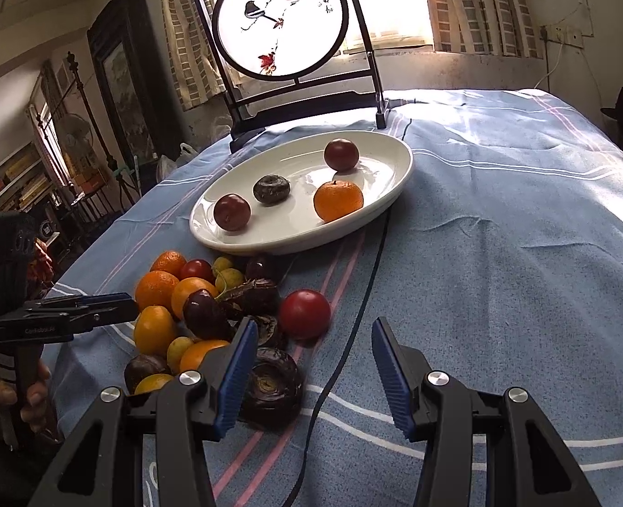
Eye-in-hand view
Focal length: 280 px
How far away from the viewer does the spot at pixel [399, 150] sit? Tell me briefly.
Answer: I'd say 292 mm.
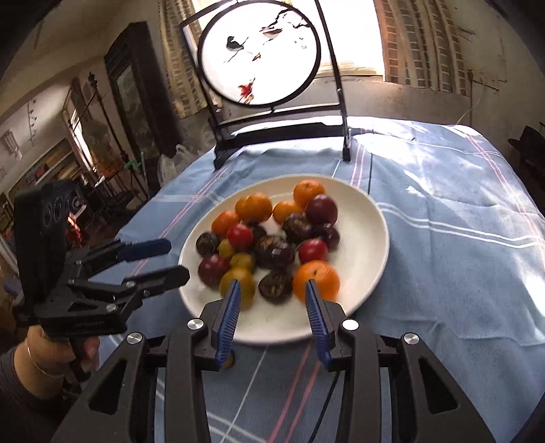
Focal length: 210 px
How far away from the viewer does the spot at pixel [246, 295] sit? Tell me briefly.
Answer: I'd say 198 mm.
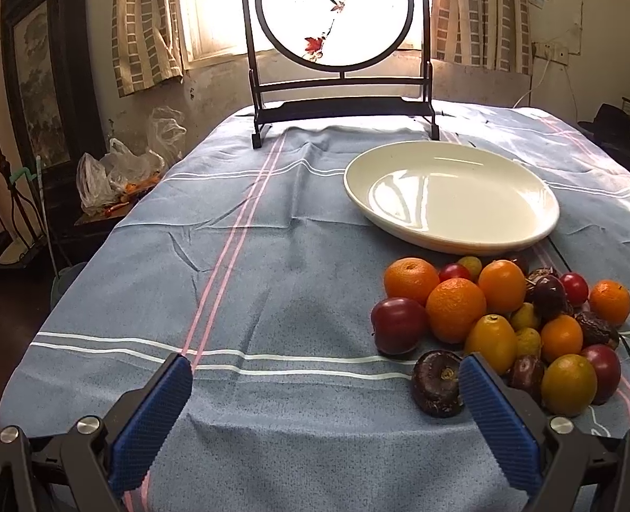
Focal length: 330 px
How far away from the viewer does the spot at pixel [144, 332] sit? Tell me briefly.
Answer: I'd say 242 mm.
